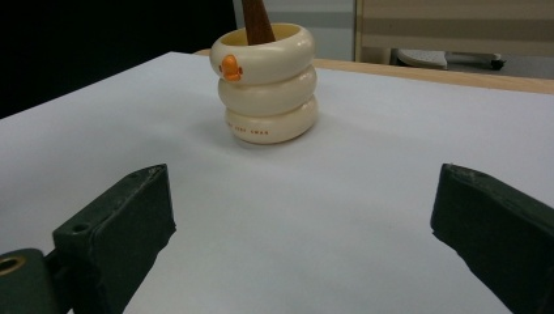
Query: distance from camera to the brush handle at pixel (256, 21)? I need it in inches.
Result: 10.4 inches
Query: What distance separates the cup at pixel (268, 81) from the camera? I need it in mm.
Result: 254 millimeters
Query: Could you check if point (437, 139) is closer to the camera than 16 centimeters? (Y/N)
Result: N
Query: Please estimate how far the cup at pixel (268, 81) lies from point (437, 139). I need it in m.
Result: 0.169 meters
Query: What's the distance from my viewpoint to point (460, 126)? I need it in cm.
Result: 28.2 centimeters
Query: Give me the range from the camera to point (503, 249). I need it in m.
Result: 0.067 meters
